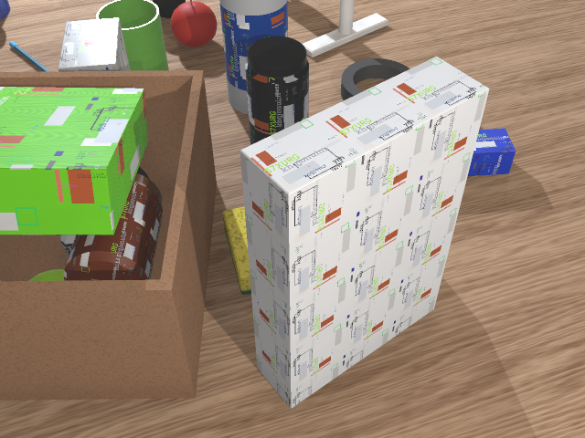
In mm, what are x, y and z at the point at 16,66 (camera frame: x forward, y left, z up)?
(1038, 425, 236)

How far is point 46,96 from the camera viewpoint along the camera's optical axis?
0.669m

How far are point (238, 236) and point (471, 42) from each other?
0.568 meters

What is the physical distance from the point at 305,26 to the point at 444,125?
666 millimetres

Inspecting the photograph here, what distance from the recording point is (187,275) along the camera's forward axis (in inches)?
23.86

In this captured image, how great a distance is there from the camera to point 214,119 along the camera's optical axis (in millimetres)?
945

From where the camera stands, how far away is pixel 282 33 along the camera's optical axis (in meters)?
0.880

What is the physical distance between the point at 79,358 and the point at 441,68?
393 mm

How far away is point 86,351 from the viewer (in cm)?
58.6

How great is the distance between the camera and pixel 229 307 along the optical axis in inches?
28.38

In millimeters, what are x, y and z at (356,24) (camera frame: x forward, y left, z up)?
(1096, -104, 318)

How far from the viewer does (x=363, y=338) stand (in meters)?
0.646

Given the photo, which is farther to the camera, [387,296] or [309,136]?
[387,296]

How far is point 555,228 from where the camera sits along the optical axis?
2.617 feet

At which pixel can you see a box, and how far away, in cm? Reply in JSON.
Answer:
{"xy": [356, 222], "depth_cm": 50.6}

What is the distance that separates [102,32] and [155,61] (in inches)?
6.15

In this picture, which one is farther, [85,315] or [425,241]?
[425,241]

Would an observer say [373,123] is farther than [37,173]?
No
